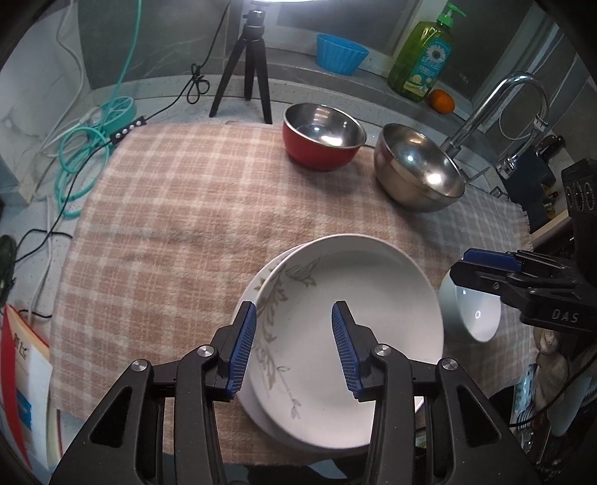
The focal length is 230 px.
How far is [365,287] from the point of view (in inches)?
8.36

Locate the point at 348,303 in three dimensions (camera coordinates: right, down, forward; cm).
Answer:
(5.0, 5.1, 20.2)

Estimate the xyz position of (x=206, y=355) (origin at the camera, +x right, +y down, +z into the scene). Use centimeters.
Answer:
(-3.2, 3.9, 7.3)

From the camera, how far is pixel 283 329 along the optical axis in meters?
0.17

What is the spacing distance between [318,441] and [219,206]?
0.24m

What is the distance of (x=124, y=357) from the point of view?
0.16m

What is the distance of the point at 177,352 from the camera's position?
0.17m

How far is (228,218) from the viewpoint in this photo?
23.5 cm

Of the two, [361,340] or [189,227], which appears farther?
[189,227]

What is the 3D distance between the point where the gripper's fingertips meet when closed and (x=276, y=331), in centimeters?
5.1

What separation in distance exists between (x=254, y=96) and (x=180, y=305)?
416 millimetres

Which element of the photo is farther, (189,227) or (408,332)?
(189,227)

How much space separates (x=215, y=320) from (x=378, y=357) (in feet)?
0.53

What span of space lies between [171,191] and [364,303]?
245 mm

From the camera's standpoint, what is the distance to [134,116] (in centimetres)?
32.0

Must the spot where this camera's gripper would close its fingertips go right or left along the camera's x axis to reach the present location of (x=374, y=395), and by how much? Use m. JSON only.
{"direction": "right", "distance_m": 0.028}

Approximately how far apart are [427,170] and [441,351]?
10.48 inches

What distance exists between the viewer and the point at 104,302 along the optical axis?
17.0 centimetres

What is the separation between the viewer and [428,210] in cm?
26.7

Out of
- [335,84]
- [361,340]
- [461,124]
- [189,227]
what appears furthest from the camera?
[461,124]

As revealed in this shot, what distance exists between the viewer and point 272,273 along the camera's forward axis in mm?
161

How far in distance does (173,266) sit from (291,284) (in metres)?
0.12

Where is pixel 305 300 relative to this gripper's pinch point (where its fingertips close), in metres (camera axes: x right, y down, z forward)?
(0.010, 0.009, 0.058)

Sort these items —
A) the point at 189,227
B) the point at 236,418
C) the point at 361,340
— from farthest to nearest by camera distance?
the point at 189,227
the point at 236,418
the point at 361,340

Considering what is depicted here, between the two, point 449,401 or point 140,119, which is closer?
point 449,401

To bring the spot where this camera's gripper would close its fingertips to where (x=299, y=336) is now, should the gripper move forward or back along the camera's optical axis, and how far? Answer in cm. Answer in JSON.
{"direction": "forward", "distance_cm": 4.8}

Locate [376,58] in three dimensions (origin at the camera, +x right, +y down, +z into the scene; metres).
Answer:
(0.201, -0.464, 0.391)
